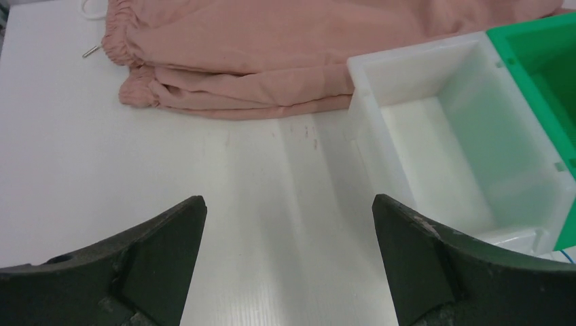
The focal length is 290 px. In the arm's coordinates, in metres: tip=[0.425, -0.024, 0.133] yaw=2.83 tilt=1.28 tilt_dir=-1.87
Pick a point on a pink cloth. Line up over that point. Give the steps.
Pink cloth: at (231, 59)
Where the gripper would land: (296, 237)
Offset right in the image ≈ -0.061 m
Offset up in the image ≈ 0.165 m
Image right, in the arm's axes = (cos(yaw), sin(yaw)) = (cos(2.83), sin(2.83)) = (-0.952, 0.307)
Image up, in the arm's axes = (-sin(yaw), cos(yaw)) = (-0.307, -0.952)
Move = offset right × image right + offset up × image up = -0.061 × (-0.952, 0.307) + 0.165 × (-0.307, -0.952) = (0.007, -0.176) m
Target = tip + move = (0.425, -0.024) + (0.007, -0.176) = (0.432, -0.200) m
Length of the move = √(0.007² + (-0.176)²) = 0.176 m
Lined up already (within 0.02 m)? 0.176 ≥ 0.02, so no
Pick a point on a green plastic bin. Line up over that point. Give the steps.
Green plastic bin: at (534, 44)
Where the gripper would land: (296, 237)
Offset right in the image ≈ 0.219 m
Offset up in the image ≈ 0.158 m
Image right, in the arm's axes = (cos(yaw), sin(yaw)) = (cos(2.83), sin(2.83)) = (-0.952, 0.307)
Image up, in the arm's axes = (-sin(yaw), cos(yaw)) = (-0.307, -0.952)
Move = offset right × image right + offset up × image up = 0.219 × (-0.952, 0.307) + 0.158 × (-0.307, -0.952) = (-0.257, -0.083) m
Target = tip + move = (0.425, -0.024) + (-0.257, -0.083) = (0.168, -0.107) m
Length of the move = √((-0.257)² + (-0.083)²) = 0.270 m
Lined up already (within 0.02 m)? 0.270 ≥ 0.02, so no
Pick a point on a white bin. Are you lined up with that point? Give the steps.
White bin: at (460, 156)
Where the gripper would land: (296, 237)
Offset right in the image ≈ 0.162 m
Offset up in the image ≈ 0.074 m
Image right, in the arm's axes = (cos(yaw), sin(yaw)) = (cos(2.83), sin(2.83)) = (-0.952, 0.307)
Image up, in the arm's axes = (-sin(yaw), cos(yaw)) = (-0.307, -0.952)
Move = offset right × image right + offset up × image up = 0.162 × (-0.952, 0.307) + 0.074 × (-0.307, -0.952) = (-0.177, -0.021) m
Target = tip + move = (0.425, -0.024) + (-0.177, -0.021) = (0.248, -0.045) m
Length of the move = √((-0.177)² + (-0.021)²) = 0.178 m
Lined up (within 0.02 m)? 0.178 ≥ 0.02, so no
